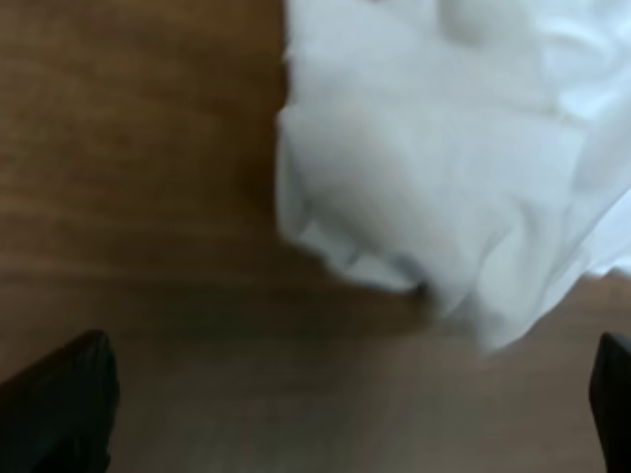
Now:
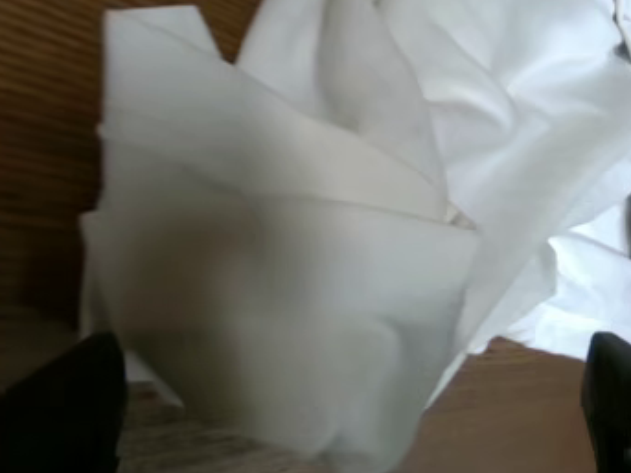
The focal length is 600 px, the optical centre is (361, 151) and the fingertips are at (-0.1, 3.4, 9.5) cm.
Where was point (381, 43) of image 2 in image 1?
out of view
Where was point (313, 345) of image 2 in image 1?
[453, 207]
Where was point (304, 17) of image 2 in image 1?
out of view
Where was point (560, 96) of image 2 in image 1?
out of view
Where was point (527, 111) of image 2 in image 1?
out of view
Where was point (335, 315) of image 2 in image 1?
[469, 188]
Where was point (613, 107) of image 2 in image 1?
out of view
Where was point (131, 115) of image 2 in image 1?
[310, 39]
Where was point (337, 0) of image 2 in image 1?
out of view
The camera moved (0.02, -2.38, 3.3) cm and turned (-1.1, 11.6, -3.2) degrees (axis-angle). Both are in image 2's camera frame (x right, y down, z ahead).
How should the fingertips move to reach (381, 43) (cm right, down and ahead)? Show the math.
Match in image 1: out of view, so can't triangulate
Depth ≈ 13.9 cm
Right of the camera = (x - centre x) × depth / focal length = (381 - 361) × 13.9 / 600 = 0.5 cm
Down from the camera = (y - centre y) × depth / focal length = (43 - 151) × 13.9 / 600 = -2.5 cm
From the fingertips = (right, down, depth) - fingertips = (0.5, -2.5, 13.9) - (-0.1, 3.4, 9.5) = (0.6, -5.9, 4.4) cm
Is that point where the fingertips would close? no
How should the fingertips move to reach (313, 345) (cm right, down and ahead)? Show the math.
Match in image 1: (453, 207)
Lens distortion: small
Corrected for the turn = (453, 207) rotated by (1.1, -11.6, 3.2) degrees = (328, 196)
Disparity in y = 196 - 345 = -149 px
Pixels from centre = 196 - 151 = 45 px
Depth = (focal length × move down - pixels from centre × move ahead) / disparity = (600 × (-2.38) - 45 × 3.3) / (-149) = (-1428 - 148.5) / (-149) = -1576.5 / (-149) = 10.6 cm
Right of the camera = (x - centre x) × depth / focal length = (313 - 361) × 10.6 / 600 = -0.8 cm
Down from the camera = (y - centre y) × depth / focal length = (345 - 151) × 10.6 / 600 = 3.4 cm
From the fingertips = (right, down, depth) - fingertips = (-0.8, 3.4, 10.6) - (-0.1, 3.4, 9.5) = (-0.7, 0.0, 1.1) cm
Is that point where the fingertips would close? maybe
